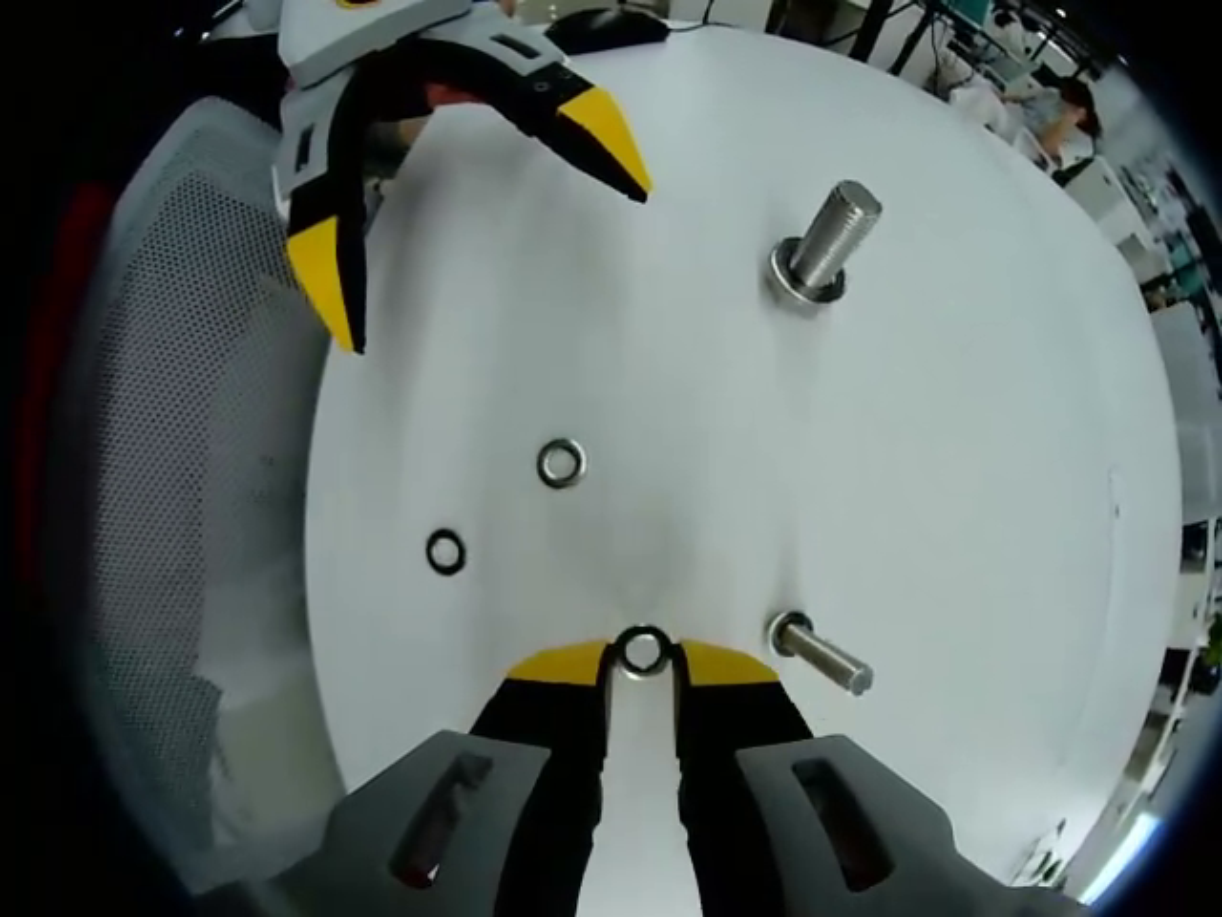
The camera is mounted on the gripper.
With y growing downward, would a filter keeping objects whose y is greater than the y of the large bolt at (804,266) keep the small washer at (562,447)?
Answer:
Yes
In pixel coordinates with the origin at the top-left and y increasing downward, which has the larger y value: the large bolt at (804,266) or the small washer at (562,447)?
Answer:
The small washer
Which direction, right or left in the image, do you nudge the large bolt at (804,266) to move it nearer the small washer at (562,447)?
Answer:
Left
Would the large bolt at (804,266) survive a crop that discards the right half of the image?
Answer:
No
